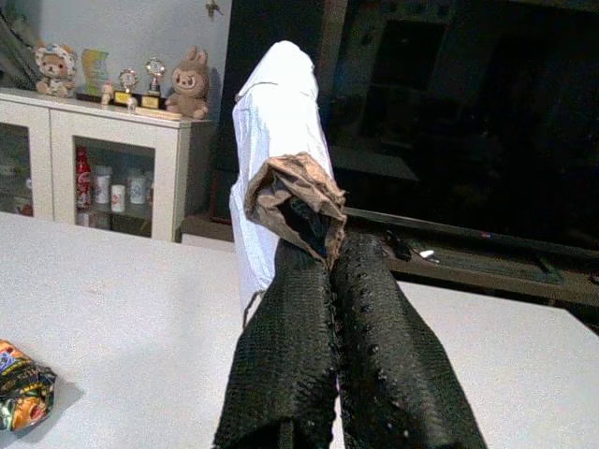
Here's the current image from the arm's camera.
which of the spot at pixel x=341, y=327 and the folded white paper @ x=271, y=123 does the camera see from farther away
=> the folded white paper @ x=271, y=123
How far into the scene is the spot at pixel x=92, y=144, counting from the camera (mm)? A rough figure will do.
=> around 1018 mm
Please tell me whether the spot at pixel x=94, y=195 or the spot at pixel x=547, y=32 is farther from the camera.
=> the spot at pixel x=94, y=195
I need to know: is the spot at pixel x=404, y=20 nearer the camera than the spot at pixel x=253, y=157 is?
=> no
What's the distance from my viewpoint to the spot at pixel x=357, y=300 (mm)? A rough figure will do.
=> around 70 mm
Tell me how far it is between the spot at pixel x=341, y=327 and the folded white paper @ x=271, y=123. [mm] A rough figure will do.
=> around 61 mm
Work out how far the spot at pixel x=94, y=195 is from the spot at pixel x=547, y=32. [mm] A rough figure will do.
=> around 1235 mm
